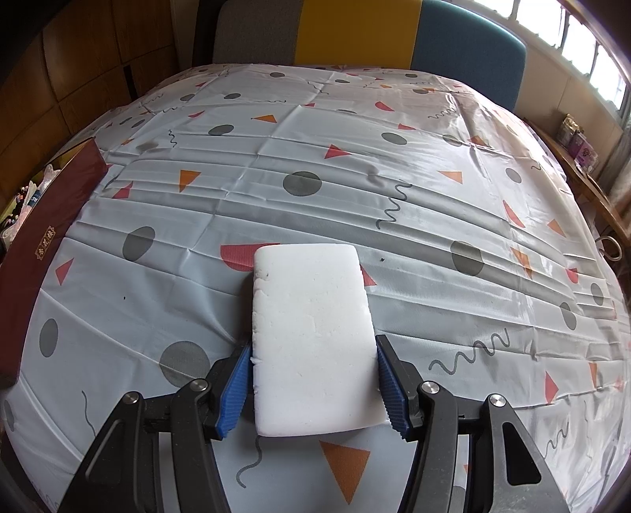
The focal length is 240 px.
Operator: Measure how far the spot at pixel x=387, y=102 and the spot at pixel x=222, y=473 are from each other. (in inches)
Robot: Approximately 18.5 in
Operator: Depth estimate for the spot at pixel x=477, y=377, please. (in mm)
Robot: Approximately 111 mm
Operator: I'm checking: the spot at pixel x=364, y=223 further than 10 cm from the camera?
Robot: Yes
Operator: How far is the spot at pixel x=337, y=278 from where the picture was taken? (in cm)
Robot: Approximately 12.1 cm
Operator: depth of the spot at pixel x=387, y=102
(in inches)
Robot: Approximately 12.2 in
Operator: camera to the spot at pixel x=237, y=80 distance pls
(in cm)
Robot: Approximately 34.7 cm
